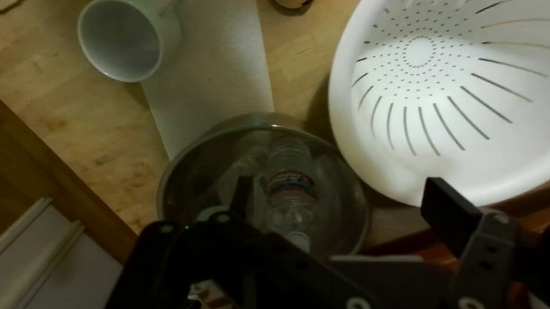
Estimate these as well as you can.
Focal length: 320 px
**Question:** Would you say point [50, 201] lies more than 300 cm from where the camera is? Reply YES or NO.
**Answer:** NO

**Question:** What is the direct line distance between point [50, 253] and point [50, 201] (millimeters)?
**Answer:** The distance is about 303 mm.

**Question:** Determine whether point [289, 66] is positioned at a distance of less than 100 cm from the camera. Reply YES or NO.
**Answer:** YES

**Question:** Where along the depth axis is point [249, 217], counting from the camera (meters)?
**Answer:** It's 0.137 m away.

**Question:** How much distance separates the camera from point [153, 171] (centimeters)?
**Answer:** About 52.2 cm from the camera.

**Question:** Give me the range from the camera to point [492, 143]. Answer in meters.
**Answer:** That's 0.368 m.

